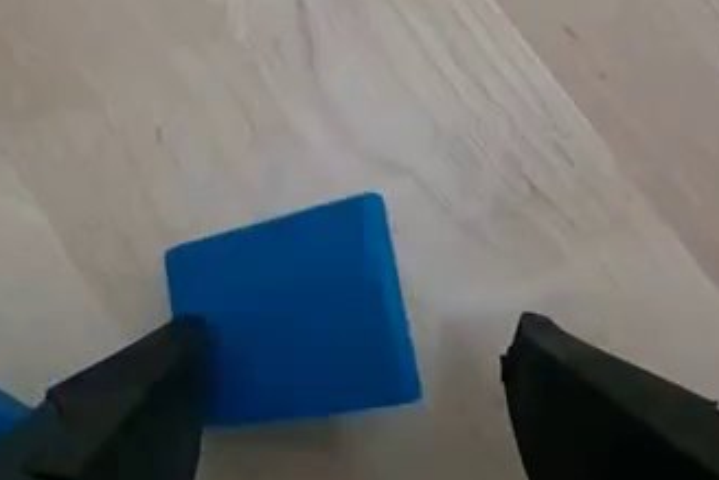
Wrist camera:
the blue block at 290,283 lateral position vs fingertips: left by 1.2 cm
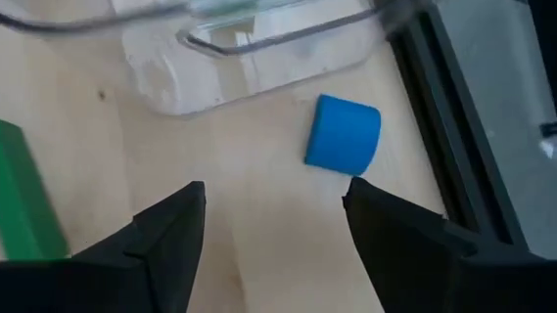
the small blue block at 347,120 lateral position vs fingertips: right by 3.9 cm
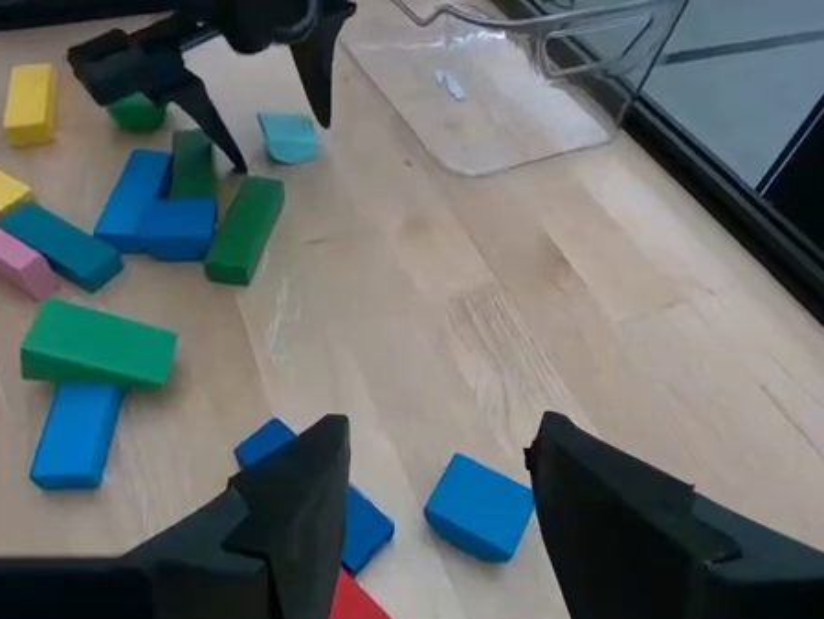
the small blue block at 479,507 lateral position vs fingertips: right by 2.5 cm
